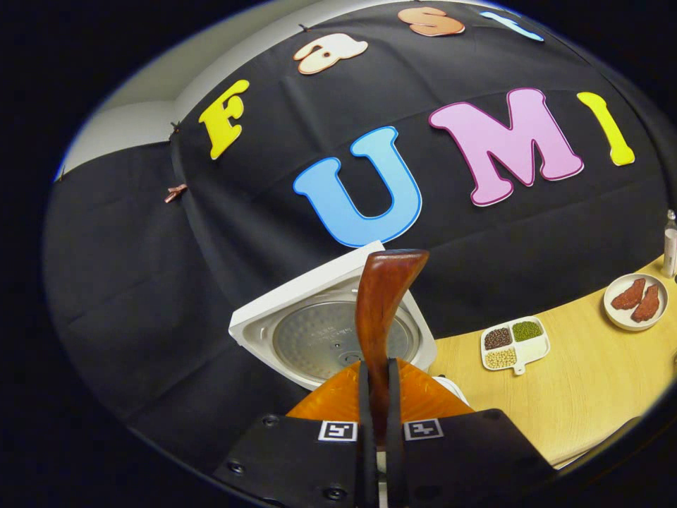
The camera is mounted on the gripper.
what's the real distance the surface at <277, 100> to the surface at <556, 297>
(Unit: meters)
Around 1.138 m.

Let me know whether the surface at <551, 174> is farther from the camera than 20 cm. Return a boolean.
true

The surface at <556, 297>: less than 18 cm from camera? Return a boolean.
false

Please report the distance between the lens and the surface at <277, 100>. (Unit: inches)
About 22.6 in from the camera.

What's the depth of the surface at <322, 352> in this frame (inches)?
Its depth is about 11.0 in.

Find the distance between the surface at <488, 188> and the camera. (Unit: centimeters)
The camera is 44.8 cm from the surface at <488, 188>.

